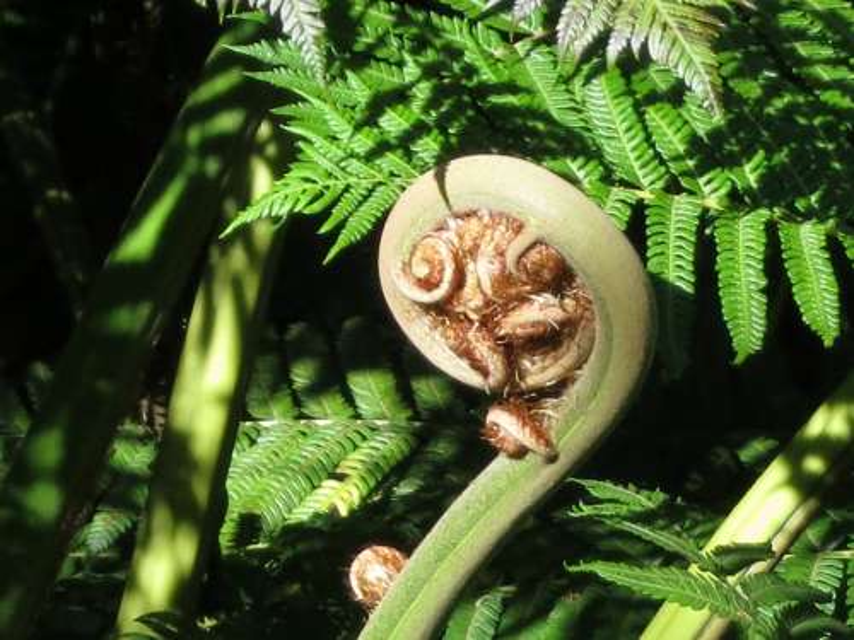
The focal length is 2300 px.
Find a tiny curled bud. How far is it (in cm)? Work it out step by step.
Location: (518, 430)
Endpoints: (487, 413), (555, 453)
Size in pixels = √((555 − 487)² + (453 − 413)²) = 79 px
True size ≈ 2.6 cm
Depth = focal length × true size / size in pixels = 2300 × 2.6 / 79 = 75.7 cm
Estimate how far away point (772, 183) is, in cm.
100.9
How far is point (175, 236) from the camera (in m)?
1.036
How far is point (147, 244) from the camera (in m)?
1.032
